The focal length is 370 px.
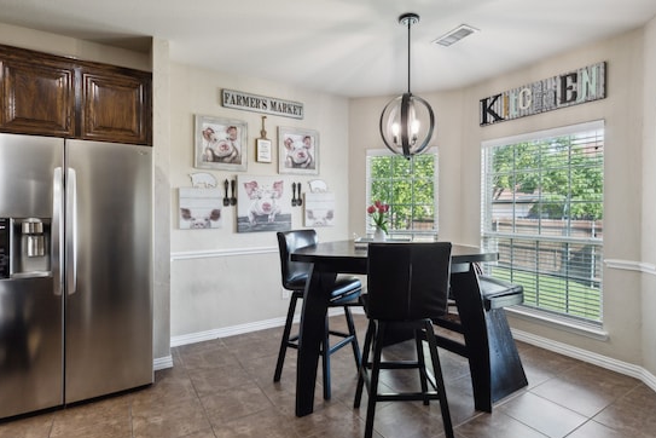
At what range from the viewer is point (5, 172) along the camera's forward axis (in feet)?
7.50

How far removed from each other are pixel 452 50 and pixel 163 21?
7.47ft

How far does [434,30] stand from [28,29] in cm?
300

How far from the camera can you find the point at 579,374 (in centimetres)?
274

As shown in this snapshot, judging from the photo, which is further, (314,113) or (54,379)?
(314,113)

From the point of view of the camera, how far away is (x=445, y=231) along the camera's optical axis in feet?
13.6

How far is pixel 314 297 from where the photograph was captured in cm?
225

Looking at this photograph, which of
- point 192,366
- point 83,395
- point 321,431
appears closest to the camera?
point 321,431

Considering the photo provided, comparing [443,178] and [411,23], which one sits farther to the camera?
[443,178]

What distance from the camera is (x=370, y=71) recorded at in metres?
3.59

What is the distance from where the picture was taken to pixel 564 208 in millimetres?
3146

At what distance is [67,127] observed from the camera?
2.78m

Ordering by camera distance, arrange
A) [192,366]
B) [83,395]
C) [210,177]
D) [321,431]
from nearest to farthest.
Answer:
1. [321,431]
2. [83,395]
3. [192,366]
4. [210,177]

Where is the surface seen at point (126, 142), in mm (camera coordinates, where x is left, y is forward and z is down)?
(1595, 2984, -612)

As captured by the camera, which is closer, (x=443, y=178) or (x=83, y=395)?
(x=83, y=395)

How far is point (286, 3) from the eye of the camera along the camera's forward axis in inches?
94.6

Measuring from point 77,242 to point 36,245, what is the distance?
0.71 ft

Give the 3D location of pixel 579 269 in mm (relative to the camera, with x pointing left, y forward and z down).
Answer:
(-2159, 3072, 429)

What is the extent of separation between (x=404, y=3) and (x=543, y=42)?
1.34 metres

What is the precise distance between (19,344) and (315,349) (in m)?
1.80

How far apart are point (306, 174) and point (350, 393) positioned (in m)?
2.44

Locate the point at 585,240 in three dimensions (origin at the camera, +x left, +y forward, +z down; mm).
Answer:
(-2171, 3008, 177)

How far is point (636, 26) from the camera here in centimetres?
255
